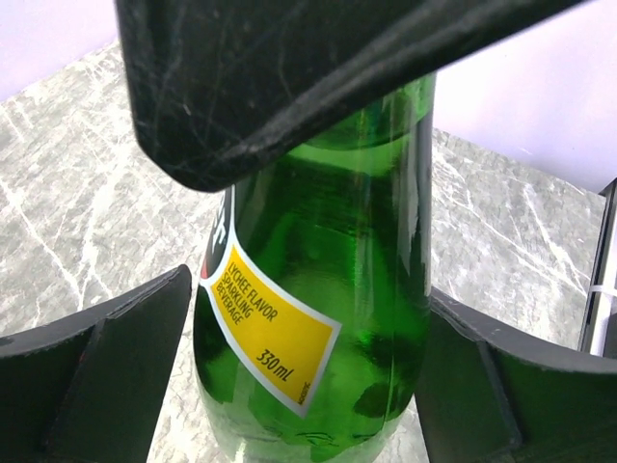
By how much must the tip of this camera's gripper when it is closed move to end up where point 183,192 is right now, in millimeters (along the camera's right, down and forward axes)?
(-129, -63, 261)

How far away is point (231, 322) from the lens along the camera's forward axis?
7.7cm

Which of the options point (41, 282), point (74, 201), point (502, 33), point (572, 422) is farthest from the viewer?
point (74, 201)

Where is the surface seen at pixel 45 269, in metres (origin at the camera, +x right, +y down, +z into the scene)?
(-0.246, 0.033, 0.351)

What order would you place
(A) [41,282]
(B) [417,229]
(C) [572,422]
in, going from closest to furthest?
(C) [572,422], (B) [417,229], (A) [41,282]

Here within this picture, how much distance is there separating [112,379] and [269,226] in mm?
61

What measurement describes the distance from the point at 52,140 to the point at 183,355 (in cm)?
32.2

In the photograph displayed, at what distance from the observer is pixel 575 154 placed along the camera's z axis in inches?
17.95

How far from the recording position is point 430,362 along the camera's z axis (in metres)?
0.108

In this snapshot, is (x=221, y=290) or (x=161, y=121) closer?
(x=161, y=121)

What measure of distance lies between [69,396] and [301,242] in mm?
57

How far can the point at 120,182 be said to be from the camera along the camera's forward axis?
41.5 centimetres

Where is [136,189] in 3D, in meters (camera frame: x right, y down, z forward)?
(-0.186, -0.048, 0.409)

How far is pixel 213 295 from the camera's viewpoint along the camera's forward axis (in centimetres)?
8.0

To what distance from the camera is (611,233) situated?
15.88 inches

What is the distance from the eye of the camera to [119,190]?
40.8 cm

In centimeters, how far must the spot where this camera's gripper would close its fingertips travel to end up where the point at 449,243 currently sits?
28.4

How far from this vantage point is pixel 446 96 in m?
0.479

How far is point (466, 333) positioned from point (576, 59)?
1.443 ft

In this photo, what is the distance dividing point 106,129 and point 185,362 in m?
0.314

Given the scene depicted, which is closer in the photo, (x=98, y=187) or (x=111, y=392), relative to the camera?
(x=111, y=392)

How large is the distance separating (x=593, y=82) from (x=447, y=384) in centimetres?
45.0

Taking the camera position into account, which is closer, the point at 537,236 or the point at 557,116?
the point at 537,236

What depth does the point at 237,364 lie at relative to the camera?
3.14 inches

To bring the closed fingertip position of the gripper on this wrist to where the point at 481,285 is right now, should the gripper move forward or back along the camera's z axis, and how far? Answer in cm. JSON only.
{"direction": "forward", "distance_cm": 21.3}

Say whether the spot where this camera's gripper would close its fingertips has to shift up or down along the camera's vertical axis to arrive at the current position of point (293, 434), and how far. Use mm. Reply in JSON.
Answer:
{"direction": "down", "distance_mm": 27}

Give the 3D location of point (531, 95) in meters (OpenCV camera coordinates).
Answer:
(0.261, -0.160, 0.434)
